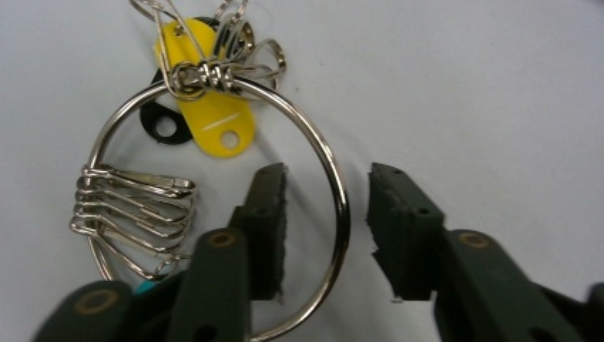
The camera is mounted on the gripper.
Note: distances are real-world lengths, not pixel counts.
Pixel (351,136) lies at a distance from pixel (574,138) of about 9.1 cm.
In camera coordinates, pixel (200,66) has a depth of 8.8 cm.
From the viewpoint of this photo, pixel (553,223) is 12.1 cm away.
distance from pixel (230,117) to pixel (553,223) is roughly 13.1 cm
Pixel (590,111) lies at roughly 12.4 cm from the camera.
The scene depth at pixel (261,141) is 11.5 cm.
